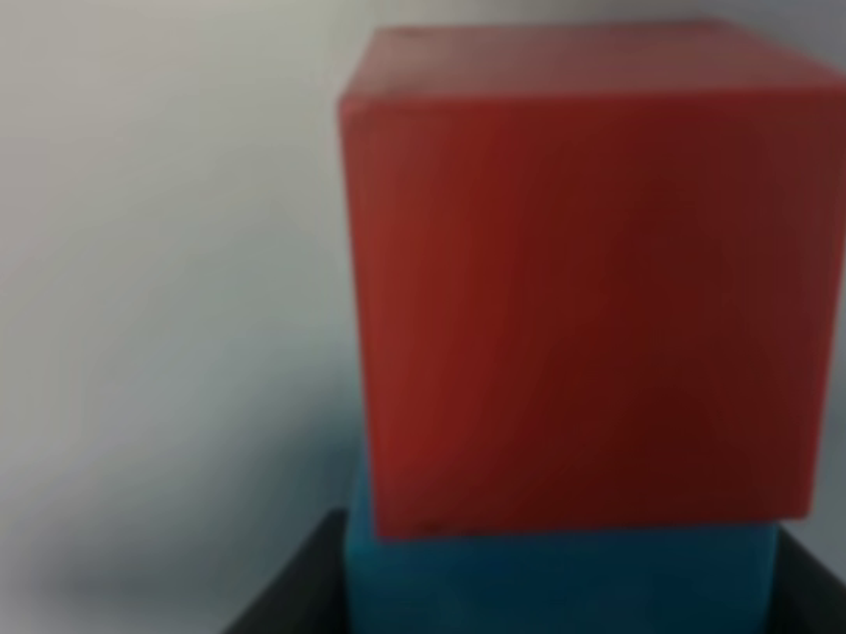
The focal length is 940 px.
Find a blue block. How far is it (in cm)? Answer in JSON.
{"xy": [561, 594], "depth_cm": 9.5}
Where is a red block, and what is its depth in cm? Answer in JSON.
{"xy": [592, 271], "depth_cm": 7.8}
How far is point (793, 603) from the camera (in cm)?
9.1
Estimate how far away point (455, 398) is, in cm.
8.3
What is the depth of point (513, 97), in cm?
7.2
